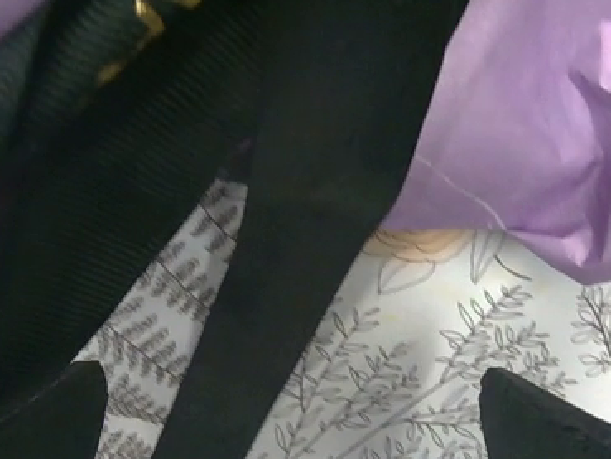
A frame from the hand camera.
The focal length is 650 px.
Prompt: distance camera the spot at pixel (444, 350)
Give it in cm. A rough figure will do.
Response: 17

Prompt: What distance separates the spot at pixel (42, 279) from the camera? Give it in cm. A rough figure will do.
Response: 8

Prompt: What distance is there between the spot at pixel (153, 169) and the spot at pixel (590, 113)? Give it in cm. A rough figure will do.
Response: 8

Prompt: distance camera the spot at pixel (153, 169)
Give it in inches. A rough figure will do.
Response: 3

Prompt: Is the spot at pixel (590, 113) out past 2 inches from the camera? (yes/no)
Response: Yes

